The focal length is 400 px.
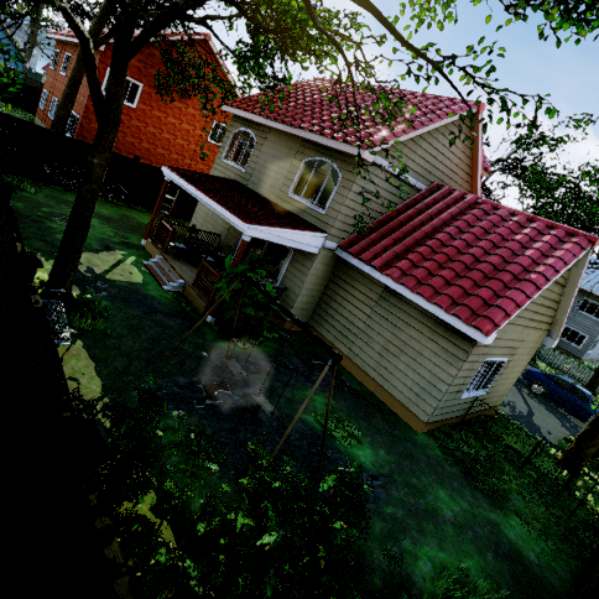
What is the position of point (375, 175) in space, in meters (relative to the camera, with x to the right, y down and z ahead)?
(2.40, -4.01, 12.59)

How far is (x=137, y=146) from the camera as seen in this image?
73.6ft

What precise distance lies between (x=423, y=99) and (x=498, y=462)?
1215cm

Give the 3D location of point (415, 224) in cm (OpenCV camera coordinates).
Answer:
(372, -248, 1308)

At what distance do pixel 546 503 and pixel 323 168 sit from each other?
1292cm

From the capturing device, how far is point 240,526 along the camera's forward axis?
4613 mm

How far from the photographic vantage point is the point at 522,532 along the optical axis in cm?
933

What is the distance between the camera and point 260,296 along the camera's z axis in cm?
1090

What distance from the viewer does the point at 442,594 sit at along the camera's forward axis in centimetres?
665

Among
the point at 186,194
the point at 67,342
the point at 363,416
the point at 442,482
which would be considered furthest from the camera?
the point at 186,194

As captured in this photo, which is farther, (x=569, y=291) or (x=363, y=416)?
(x=569, y=291)

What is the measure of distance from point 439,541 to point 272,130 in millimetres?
13514

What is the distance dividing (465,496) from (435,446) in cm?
172

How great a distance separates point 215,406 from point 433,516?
4696mm

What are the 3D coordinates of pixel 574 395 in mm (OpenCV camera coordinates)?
(13938, 4758, 22024)

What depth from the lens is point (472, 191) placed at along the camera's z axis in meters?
16.8

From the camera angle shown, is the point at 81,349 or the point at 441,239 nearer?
the point at 81,349

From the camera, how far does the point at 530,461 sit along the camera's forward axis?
1319cm

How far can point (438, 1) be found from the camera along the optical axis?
11.2 m

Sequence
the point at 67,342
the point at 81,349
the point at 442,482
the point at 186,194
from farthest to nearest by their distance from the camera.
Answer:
the point at 186,194
the point at 442,482
the point at 81,349
the point at 67,342

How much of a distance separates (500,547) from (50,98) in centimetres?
3355

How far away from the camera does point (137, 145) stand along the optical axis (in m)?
22.4
